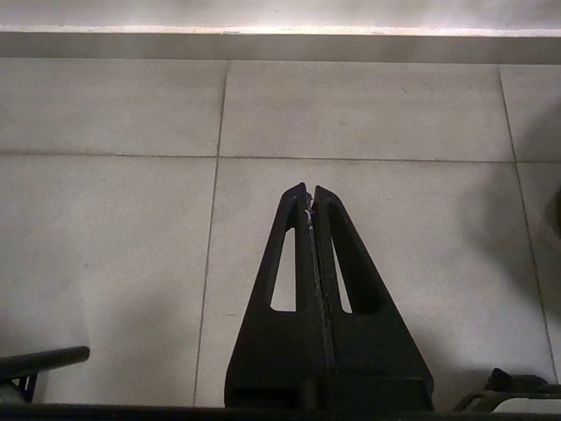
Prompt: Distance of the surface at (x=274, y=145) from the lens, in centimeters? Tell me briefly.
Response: The depth of the surface at (x=274, y=145) is 77.4 cm.

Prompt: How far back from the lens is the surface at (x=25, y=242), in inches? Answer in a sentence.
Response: The z-distance from the camera to the surface at (x=25, y=242) is 28.5 in.

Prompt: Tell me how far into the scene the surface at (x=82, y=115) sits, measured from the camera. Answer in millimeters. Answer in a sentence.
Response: Measured from the camera, the surface at (x=82, y=115) is 804 mm away.

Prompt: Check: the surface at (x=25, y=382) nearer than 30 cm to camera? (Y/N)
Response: N.

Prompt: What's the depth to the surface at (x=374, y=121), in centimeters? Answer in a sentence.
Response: The z-distance from the camera to the surface at (x=374, y=121) is 78.4 cm.

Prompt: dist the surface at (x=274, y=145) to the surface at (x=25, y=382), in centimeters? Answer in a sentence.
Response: The actual distance between the surface at (x=274, y=145) and the surface at (x=25, y=382) is close to 59.1 cm.

